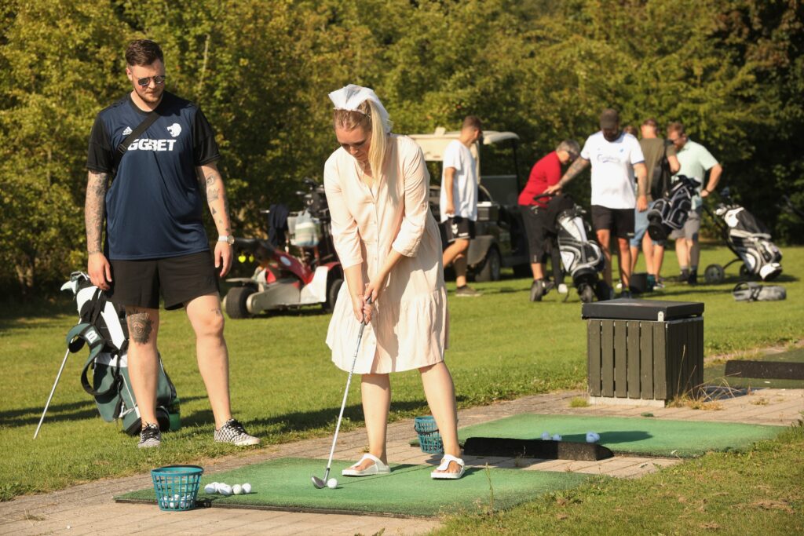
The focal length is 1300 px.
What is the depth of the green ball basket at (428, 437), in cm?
748.4
